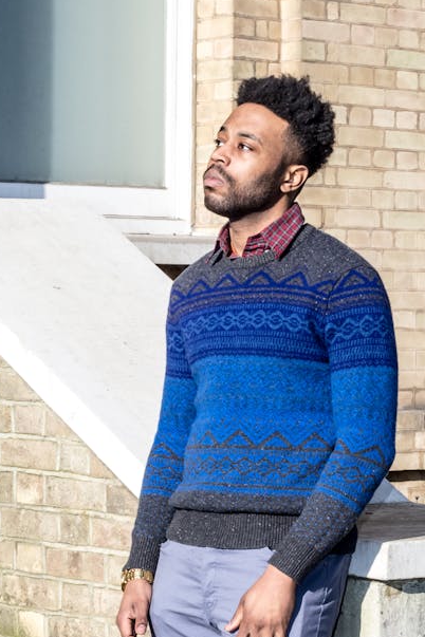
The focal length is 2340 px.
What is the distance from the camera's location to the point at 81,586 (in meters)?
7.55

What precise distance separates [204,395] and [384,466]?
497 mm

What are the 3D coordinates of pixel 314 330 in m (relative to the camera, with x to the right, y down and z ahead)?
(0.22, 0.03, 5.06)

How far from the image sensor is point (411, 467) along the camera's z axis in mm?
12243

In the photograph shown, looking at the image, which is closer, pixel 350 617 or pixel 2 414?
pixel 350 617

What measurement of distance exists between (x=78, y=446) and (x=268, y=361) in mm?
2571

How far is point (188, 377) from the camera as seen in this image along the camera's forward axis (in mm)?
5490

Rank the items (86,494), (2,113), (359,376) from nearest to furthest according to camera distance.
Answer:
(359,376)
(86,494)
(2,113)

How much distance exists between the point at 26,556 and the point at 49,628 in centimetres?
27

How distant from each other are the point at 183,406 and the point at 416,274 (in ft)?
23.1

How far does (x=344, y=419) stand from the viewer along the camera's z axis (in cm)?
494

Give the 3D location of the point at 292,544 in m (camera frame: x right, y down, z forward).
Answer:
(0.17, 0.47, 4.86)

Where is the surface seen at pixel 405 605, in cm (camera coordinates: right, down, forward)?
(51, 76, 618)

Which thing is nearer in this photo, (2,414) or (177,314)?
(177,314)

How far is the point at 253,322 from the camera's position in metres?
5.12

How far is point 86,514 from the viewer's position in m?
7.52

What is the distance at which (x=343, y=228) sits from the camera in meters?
12.0

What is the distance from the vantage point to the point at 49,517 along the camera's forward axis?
25.4 feet

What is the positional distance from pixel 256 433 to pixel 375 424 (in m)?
0.29

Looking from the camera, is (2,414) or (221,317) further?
(2,414)

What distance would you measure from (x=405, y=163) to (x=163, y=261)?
5.88 ft

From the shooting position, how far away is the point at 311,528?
4.87 metres

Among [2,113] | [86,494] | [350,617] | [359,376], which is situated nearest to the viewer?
[359,376]
